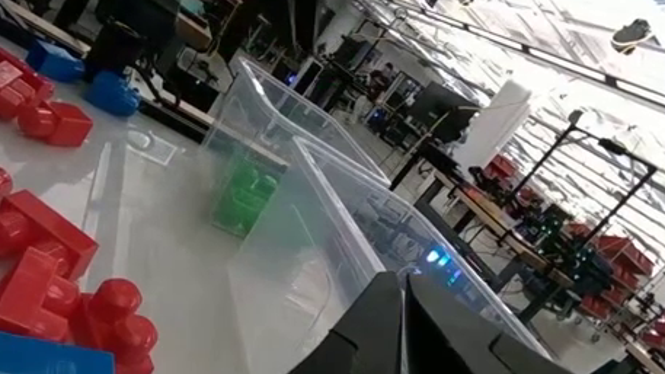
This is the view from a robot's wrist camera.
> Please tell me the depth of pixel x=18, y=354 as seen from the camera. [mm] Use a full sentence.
The range from the camera to pixel x=18, y=354 is 217 millimetres.
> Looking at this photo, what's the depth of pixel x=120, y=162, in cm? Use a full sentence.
From where the picture was taken, pixel x=120, y=162 is about 53.1 centimetres away.
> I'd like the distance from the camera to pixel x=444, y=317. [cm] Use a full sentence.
From the lens, pixel x=444, y=317 is about 7.7 centimetres away.
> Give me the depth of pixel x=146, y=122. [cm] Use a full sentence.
The camera is separated from pixel x=146, y=122 by 69.3 centimetres.
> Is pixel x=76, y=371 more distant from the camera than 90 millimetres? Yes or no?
Yes.
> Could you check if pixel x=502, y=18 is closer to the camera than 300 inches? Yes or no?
Yes.
